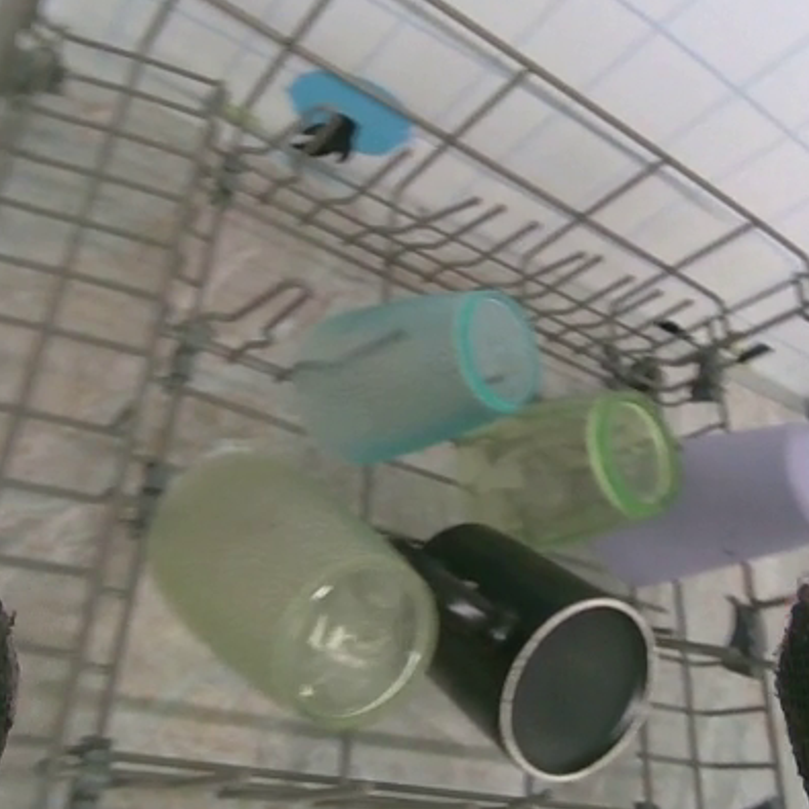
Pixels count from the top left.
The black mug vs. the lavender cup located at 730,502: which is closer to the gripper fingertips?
black mug

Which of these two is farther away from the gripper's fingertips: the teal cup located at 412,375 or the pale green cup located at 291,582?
teal cup

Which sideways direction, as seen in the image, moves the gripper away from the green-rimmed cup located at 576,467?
left

